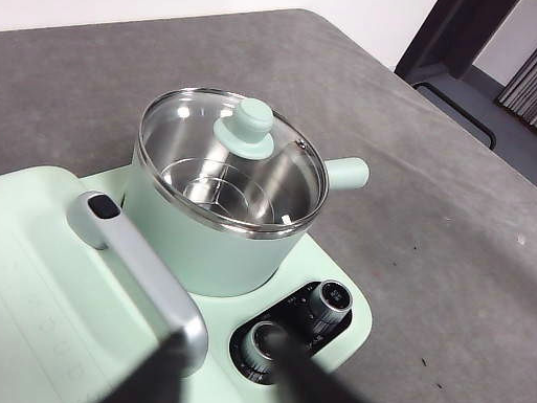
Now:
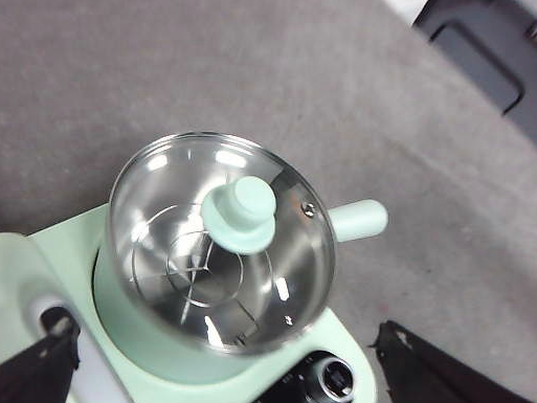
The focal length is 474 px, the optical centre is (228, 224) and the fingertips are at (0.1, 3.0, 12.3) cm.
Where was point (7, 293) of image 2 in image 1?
[55, 203]
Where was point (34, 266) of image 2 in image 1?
[75, 187]
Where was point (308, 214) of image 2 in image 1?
[301, 146]
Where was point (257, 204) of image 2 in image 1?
[260, 113]
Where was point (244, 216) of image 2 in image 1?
[250, 123]
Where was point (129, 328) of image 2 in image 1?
[158, 227]
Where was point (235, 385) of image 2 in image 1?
[246, 300]
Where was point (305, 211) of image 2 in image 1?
[298, 144]
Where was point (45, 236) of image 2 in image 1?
[82, 179]
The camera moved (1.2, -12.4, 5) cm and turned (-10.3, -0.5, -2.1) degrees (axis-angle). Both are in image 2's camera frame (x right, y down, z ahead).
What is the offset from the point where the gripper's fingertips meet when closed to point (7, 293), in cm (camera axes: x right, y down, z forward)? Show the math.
In image 1: (55, 203)
Lens distortion: small
With the camera's turn undone = (55, 203) rotated by (10.3, 0.5, 2.1) degrees = (58, 110)
Parallax in y = 110 - 293 = -183 px
Pixels from centre = 110 - 224 = -114 px
Depth = (focal length * move down - pixels from centre * move ahead) / parallax = (474 * (-12.4) - (-114) * 5) / (-183) = (-5877.6 - (-570)) / (-183) = -5307.6 / (-183) = 29.0 cm
Right of the camera = (x - centre x) * depth / focal length = (7 - 228) * 29.0 / 474 = -13.5 cm
Down from the camera = (y - centre y) * depth / focal length = (293 - 224) * 29.0 / 474 = 4.2 cm
Offset = (right, down, depth) - fingertips = (-13.5, 4.2, 29.0) - (0.1, 3.0, 12.3) = (-13.6, 1.2, 16.7) cm
Would the fingertips close on that exact spot? no
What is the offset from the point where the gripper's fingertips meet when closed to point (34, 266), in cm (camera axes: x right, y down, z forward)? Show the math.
In image 1: (75, 187)
Lens distortion: small
With the camera's turn undone = (75, 187) rotated by (10.3, 0.5, 2.1) degrees = (78, 94)
Parallax in y = 94 - 266 = -172 px
Pixels from centre = 94 - 224 = -130 px
Depth = (focal length * move down - pixels from centre * move ahead) / parallax = (474 * (-12.4) - (-130) * 5) / (-172) = (-5877.6 - (-650)) / (-172) = -5227.6 / (-172) = 30.4 cm
Right of the camera = (x - centre x) * depth / focal length = (34 - 228) * 30.4 / 474 = -12.4 cm
Down from the camera = (y - centre y) * depth / focal length = (266 - 224) * 30.4 / 474 = 2.7 cm
Offset = (right, down, depth) - fingertips = (-12.4, 2.7, 30.4) - (0.1, 3.0, 12.3) = (-12.5, -0.3, 18.1) cm
Would the fingertips close on that exact spot? no
